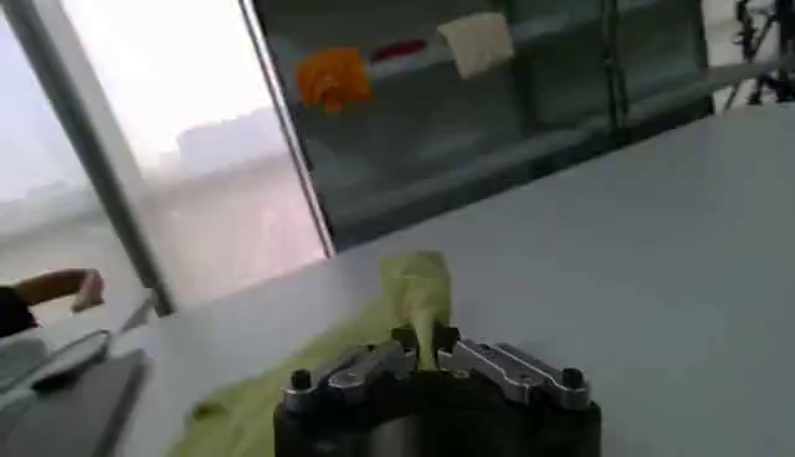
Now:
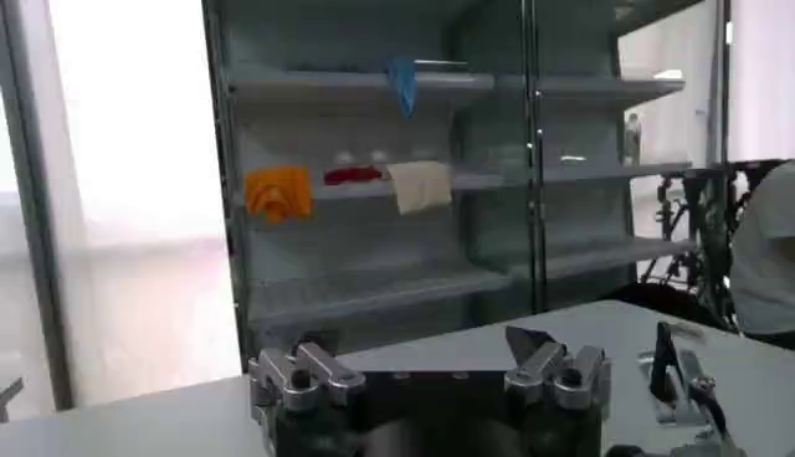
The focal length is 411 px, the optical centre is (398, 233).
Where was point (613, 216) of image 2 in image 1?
[682, 52]
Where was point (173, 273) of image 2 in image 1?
[237, 199]
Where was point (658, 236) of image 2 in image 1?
[739, 61]
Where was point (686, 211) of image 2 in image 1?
[774, 23]
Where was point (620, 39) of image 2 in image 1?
out of view
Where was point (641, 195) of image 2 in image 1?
[714, 19]
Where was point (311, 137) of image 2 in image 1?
[342, 22]
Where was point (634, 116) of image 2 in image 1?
out of view
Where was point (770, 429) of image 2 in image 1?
out of view
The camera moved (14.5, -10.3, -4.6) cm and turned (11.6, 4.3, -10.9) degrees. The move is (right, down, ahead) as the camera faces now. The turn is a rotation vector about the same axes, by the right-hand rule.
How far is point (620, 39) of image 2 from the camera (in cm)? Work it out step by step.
Match in image 1: out of view, so can't triangulate
Depth ≈ 201.9 cm
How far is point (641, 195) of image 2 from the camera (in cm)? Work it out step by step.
Match in image 1: (714, 19)
Lens distortion: small
Without the rotation = (714, 19) rotated by (-11.6, -4.3, 10.9) degrees = (673, 175)
Shift in x = 673 − 641 = 32 px
Pixels from centre = 673 − 398 = 275 px
Depth = (focal length × move right − pixels from centre × move ahead) ÷ shift = (411 × 14.5 − 275 × (-4.6)) ÷ 32 = (5959.5 − (-1265)) ÷ 32 = 7224.5 ÷ 32 = 225.8 cm
